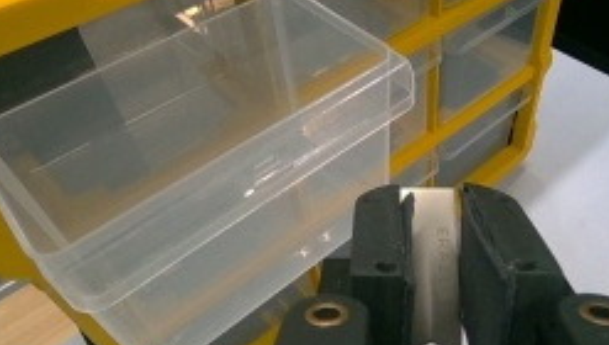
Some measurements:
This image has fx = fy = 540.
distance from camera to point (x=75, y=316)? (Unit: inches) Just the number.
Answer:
10.6
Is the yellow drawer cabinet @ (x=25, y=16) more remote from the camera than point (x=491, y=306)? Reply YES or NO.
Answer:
YES
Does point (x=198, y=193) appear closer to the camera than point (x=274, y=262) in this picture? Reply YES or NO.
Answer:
YES
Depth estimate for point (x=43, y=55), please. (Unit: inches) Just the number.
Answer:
7.9
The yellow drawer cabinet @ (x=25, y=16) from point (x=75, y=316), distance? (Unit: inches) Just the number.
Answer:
5.8
